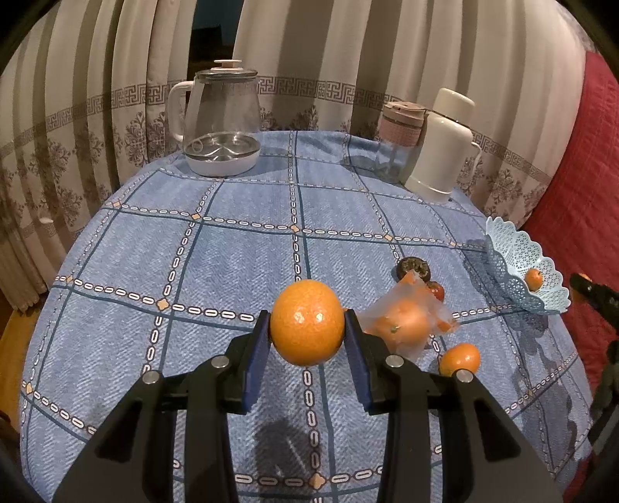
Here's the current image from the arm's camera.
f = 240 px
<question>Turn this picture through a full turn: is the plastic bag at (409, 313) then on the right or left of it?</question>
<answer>Right</answer>
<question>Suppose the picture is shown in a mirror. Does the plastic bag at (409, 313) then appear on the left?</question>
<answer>Yes</answer>
